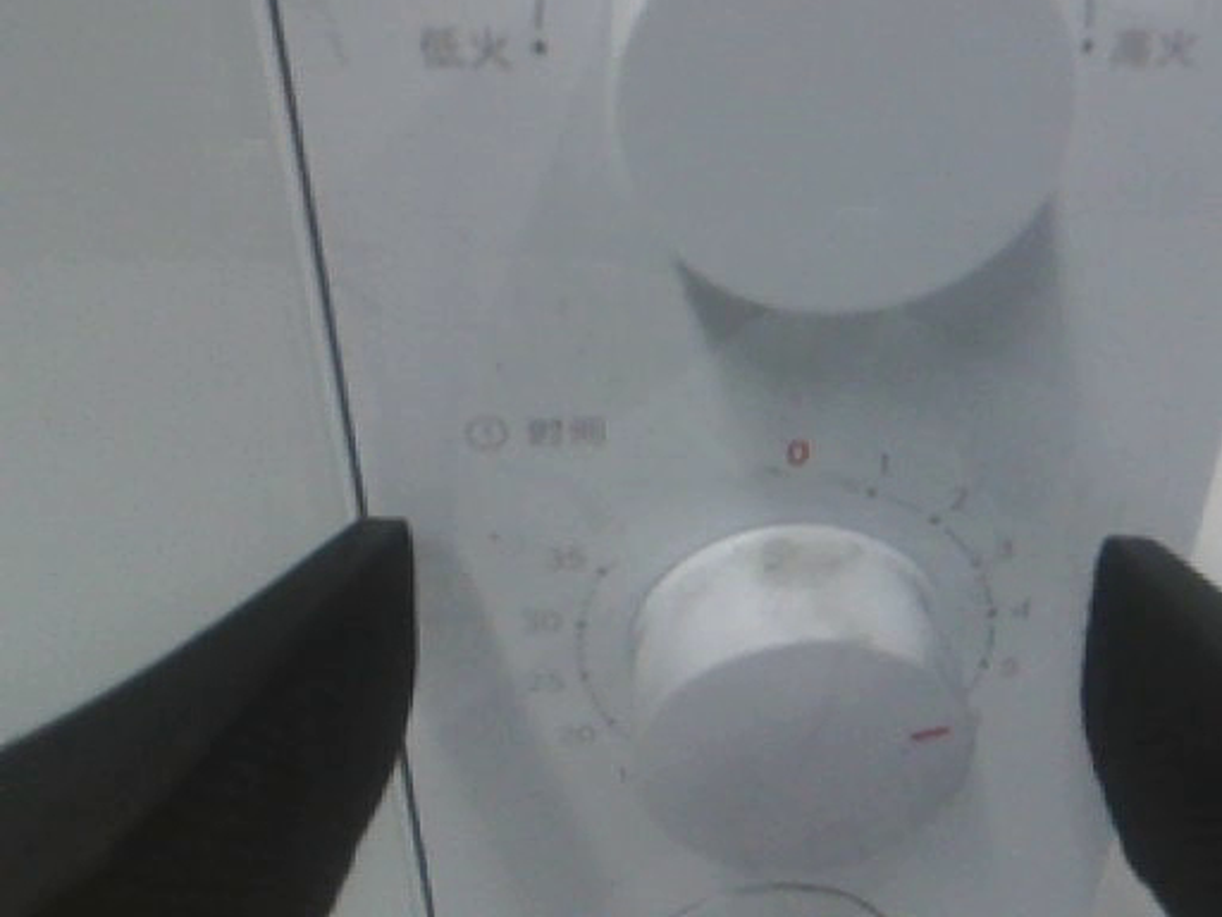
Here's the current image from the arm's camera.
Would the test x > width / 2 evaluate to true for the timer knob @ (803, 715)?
yes
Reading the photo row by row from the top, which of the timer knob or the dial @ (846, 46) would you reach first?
the dial
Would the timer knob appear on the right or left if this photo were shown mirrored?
left
